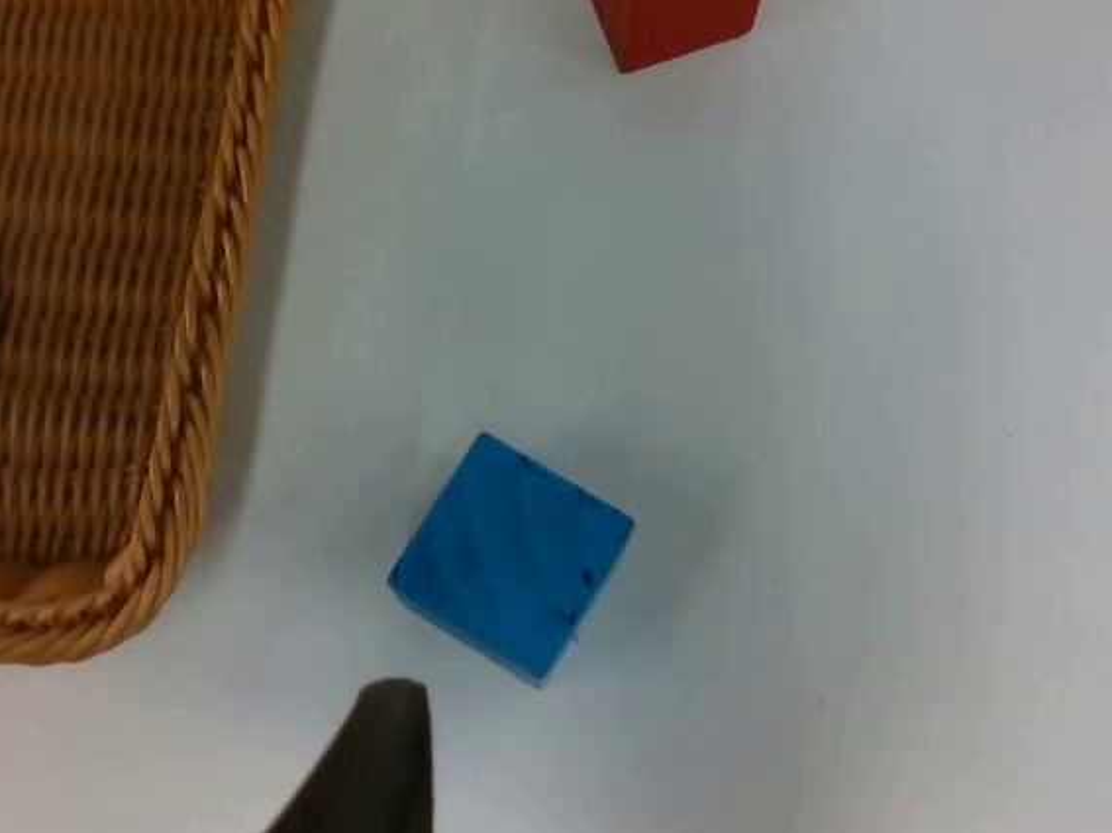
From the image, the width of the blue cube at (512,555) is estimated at 5 cm.
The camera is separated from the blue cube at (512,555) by 32 cm.
